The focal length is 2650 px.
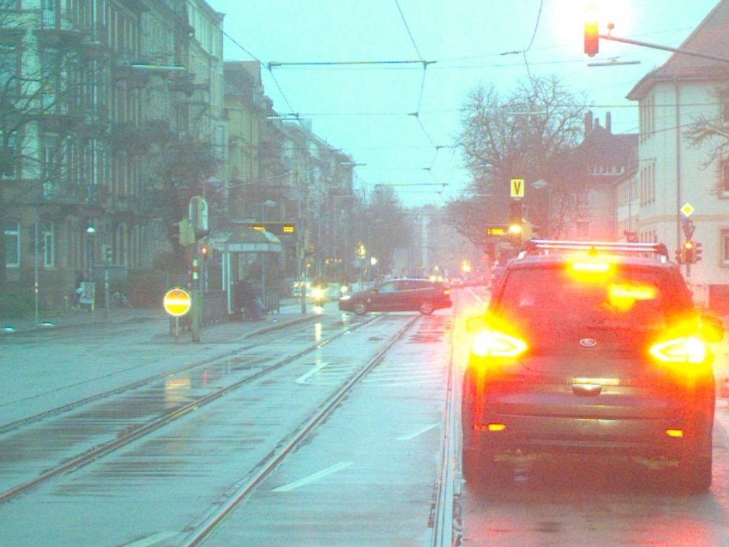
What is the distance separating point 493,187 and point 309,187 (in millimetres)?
4314

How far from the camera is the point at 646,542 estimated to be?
1548 cm

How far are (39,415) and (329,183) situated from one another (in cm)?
848

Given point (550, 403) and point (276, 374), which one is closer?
point (550, 403)

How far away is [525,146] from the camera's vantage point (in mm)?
61832

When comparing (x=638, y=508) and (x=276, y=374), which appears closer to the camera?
(x=638, y=508)

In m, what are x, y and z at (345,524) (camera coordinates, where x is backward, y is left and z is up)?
(-16.52, 0.11, -1.55)

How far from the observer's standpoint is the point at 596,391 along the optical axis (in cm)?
1872

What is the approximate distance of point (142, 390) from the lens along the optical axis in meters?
61.1

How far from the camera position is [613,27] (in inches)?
1913

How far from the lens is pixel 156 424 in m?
61.6

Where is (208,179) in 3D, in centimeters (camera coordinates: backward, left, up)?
(-6140, 360, 215)

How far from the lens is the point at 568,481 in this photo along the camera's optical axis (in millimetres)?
18998

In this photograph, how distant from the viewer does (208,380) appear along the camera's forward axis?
2414 inches

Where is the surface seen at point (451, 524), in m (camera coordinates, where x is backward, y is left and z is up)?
(-16.75, -0.55, -1.58)

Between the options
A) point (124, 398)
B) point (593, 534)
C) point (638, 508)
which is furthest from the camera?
point (124, 398)

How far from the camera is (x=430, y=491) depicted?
18.9 metres

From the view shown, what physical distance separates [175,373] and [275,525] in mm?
44991

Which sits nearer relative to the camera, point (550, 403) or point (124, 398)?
point (550, 403)

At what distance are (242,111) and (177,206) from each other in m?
2.61

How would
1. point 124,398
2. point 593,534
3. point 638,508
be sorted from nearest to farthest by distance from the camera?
point 593,534
point 638,508
point 124,398

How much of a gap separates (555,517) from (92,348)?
146 feet

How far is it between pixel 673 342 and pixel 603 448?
2.94 feet
